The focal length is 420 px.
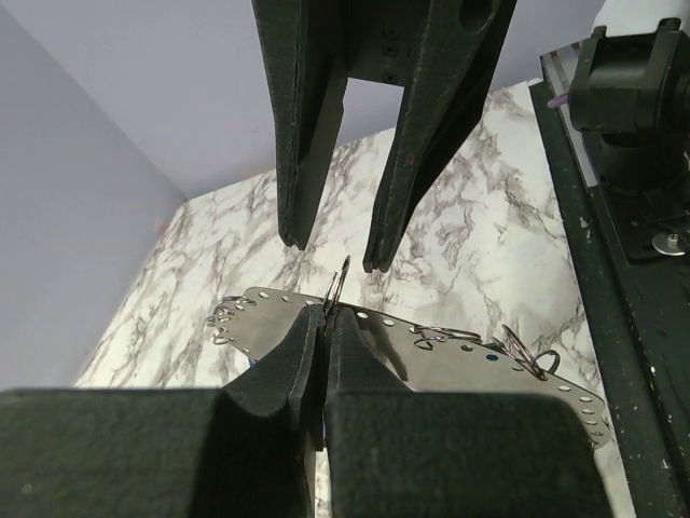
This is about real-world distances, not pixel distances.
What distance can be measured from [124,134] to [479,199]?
70.8cm

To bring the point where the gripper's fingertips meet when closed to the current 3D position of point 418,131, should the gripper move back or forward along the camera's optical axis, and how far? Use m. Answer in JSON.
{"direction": "back", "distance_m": 0.028}

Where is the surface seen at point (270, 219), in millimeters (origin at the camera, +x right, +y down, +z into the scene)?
(-129, -73, 694)

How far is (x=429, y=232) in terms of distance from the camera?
19.77 inches

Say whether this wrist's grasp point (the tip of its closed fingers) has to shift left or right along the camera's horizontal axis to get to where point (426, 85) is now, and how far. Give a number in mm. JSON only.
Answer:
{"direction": "right", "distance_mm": 28}

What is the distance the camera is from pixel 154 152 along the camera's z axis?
0.860 m

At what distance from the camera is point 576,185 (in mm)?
453

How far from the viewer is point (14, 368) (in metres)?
0.594

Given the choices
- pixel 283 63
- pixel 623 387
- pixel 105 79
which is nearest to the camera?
pixel 283 63

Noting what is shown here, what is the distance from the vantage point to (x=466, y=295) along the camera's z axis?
0.421 metres

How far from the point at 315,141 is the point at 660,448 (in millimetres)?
302

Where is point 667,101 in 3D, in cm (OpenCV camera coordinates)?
(23.3, -11.8, 30.5)

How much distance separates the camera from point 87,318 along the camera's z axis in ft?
2.296

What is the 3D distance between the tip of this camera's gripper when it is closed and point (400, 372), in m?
0.036

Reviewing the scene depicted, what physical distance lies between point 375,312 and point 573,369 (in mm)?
256

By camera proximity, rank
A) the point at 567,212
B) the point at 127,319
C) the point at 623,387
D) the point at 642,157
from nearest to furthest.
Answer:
the point at 623,387 < the point at 642,157 < the point at 567,212 < the point at 127,319

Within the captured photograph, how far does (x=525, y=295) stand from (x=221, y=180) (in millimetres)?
696

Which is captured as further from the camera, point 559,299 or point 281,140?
point 559,299

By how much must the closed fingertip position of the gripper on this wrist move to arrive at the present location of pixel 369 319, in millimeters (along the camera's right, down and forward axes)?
(14, 1, -1)

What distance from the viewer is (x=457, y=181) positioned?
539mm

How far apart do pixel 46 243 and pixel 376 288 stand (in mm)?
545

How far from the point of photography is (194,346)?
1.863 feet

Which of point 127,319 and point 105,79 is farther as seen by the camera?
point 105,79

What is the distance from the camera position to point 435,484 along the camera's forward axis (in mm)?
29

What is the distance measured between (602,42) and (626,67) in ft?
0.099

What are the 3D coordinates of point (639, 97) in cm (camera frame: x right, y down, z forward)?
(21.5, -12.3, 30.8)
